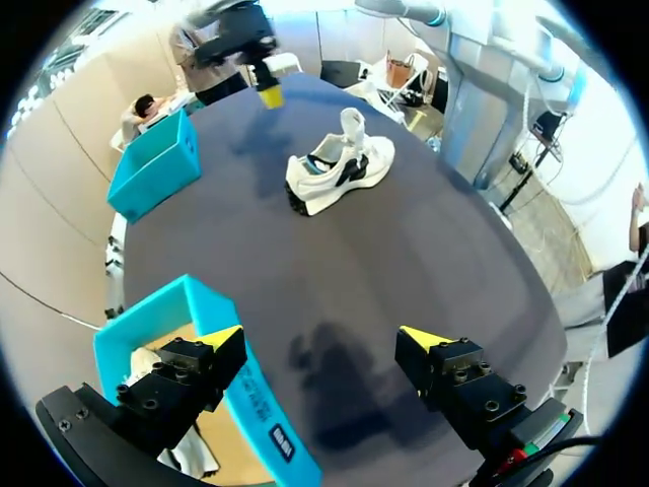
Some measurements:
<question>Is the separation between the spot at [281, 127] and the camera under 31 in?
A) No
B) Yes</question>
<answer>B</answer>
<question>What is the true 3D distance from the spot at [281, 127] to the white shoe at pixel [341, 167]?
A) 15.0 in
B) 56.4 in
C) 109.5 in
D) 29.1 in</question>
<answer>A</answer>
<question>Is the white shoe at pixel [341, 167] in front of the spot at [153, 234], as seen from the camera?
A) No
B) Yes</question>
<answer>B</answer>
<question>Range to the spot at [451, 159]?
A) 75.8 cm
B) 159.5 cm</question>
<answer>A</answer>
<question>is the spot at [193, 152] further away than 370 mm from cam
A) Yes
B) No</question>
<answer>A</answer>
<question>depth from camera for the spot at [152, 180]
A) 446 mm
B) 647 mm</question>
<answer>A</answer>
